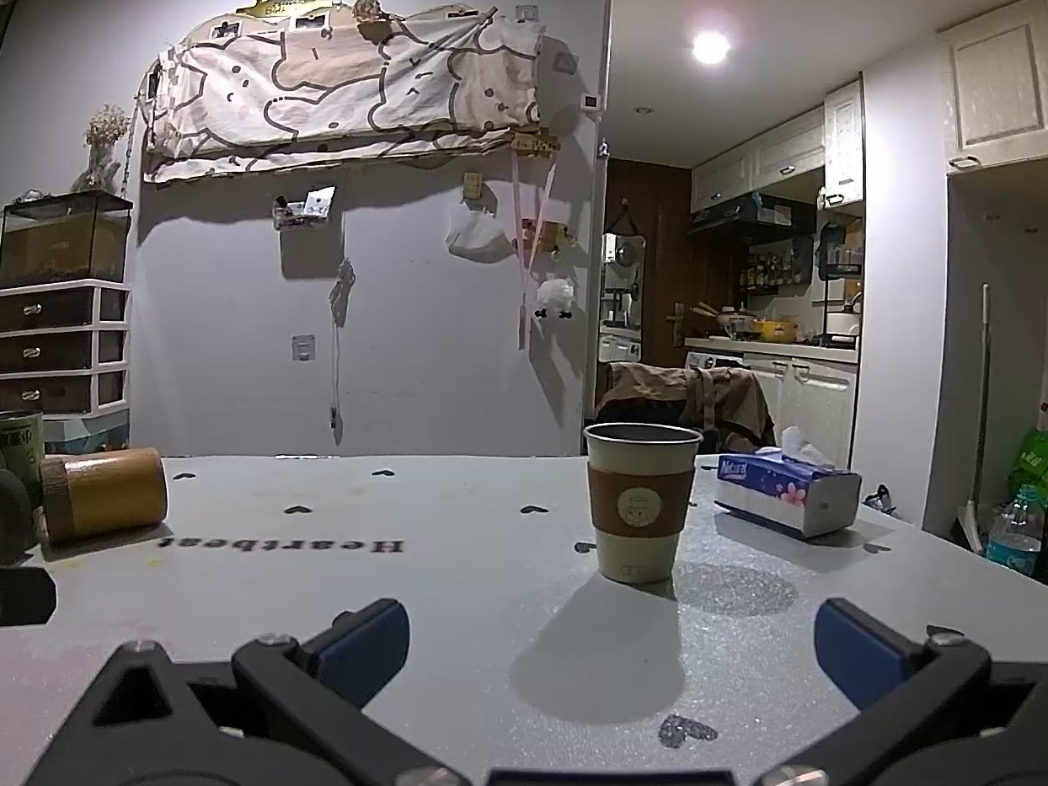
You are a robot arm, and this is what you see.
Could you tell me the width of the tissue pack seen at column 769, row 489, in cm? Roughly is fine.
6 cm.
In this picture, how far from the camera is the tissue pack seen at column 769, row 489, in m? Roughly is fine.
0.58 m.
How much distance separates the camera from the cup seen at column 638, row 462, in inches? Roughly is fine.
17 in.
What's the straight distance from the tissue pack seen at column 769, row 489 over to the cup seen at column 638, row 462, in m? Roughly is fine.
0.20 m.
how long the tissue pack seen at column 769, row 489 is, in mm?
144 mm.
